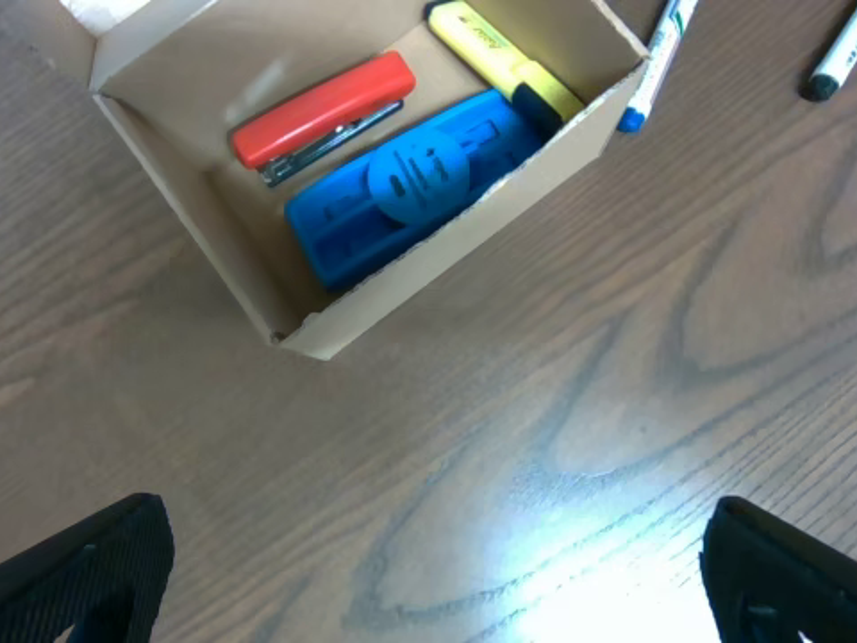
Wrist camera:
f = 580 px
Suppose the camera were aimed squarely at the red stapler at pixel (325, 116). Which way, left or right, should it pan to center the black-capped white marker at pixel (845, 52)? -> right
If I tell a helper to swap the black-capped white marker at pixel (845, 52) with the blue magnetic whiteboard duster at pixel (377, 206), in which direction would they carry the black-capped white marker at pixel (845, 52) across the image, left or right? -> left
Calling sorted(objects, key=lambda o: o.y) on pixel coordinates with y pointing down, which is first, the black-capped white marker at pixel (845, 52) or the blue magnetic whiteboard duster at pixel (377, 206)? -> the black-capped white marker
